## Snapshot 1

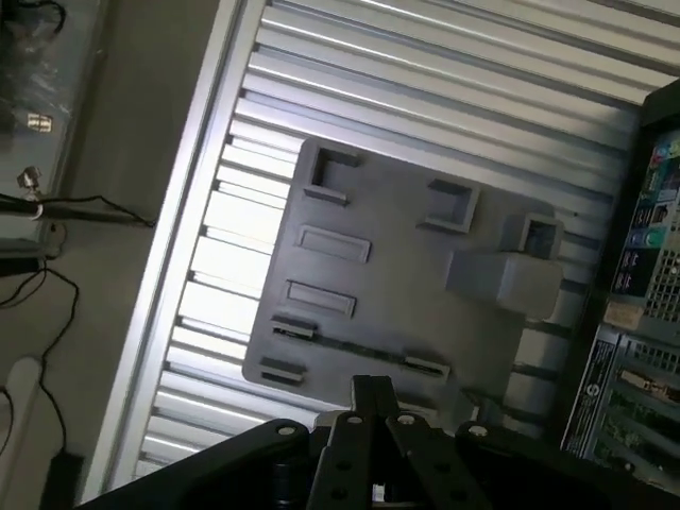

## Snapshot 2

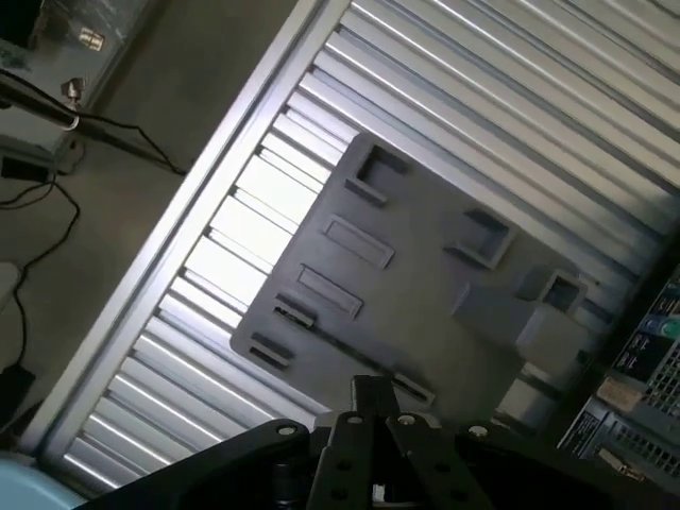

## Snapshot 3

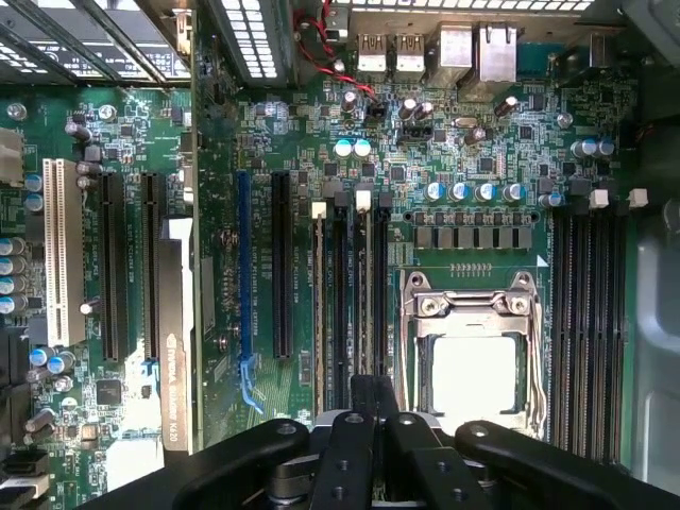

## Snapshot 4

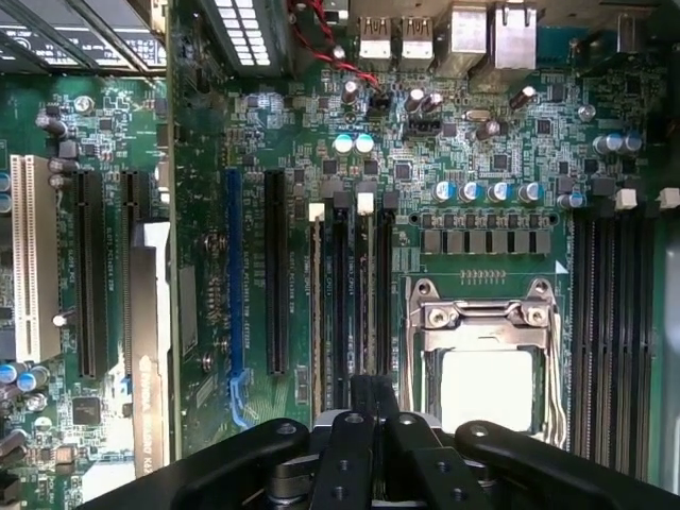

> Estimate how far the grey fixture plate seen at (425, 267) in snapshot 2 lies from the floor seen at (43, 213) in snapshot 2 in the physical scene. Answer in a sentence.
The straight-line distance between the floor seen at (43, 213) in snapshot 2 and the grey fixture plate seen at (425, 267) in snapshot 2 is 1276 mm.
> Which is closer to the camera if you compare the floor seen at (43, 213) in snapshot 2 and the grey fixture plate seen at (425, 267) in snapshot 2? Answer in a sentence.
In the comparison between the floor seen at (43, 213) in snapshot 2 and the grey fixture plate seen at (425, 267) in snapshot 2, the closer to the camera is the grey fixture plate.
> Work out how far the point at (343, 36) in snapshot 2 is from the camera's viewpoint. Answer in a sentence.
Looking through the camera, the point at (343, 36) in snapshot 2 is about 349 mm away.
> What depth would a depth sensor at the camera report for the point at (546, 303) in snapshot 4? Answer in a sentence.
The camera sees the point at (546, 303) in snapshot 4 at a depth of 194 mm.
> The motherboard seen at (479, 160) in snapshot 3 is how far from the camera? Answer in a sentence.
The image puts the motherboard seen at (479, 160) in snapshot 3 at a depth of 212 mm.
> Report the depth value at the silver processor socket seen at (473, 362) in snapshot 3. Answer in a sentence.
The camera is separated from the silver processor socket seen at (473, 362) in snapshot 3 by 209 mm.
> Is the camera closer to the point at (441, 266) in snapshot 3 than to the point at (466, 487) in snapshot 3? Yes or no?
no
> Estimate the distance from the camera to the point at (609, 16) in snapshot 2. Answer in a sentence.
Measured from the camera, the point at (609, 16) in snapshot 2 is 347 mm away.
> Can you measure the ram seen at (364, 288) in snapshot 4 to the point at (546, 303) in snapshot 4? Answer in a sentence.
The 3D distance between the ram seen at (364, 288) in snapshot 4 and the point at (546, 303) in snapshot 4 comes to 85 mm.
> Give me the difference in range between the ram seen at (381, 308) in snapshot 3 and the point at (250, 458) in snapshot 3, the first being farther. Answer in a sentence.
The depth of the ram seen at (381, 308) in snapshot 3 exceeds that of the point at (250, 458) in snapshot 3 by 118 mm.
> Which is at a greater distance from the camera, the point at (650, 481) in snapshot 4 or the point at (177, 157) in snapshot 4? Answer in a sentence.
Depth comparison of the point at (650, 481) in snapshot 4 and the point at (177, 157) in snapshot 4: the farther is the point at (650, 481) in snapshot 4.
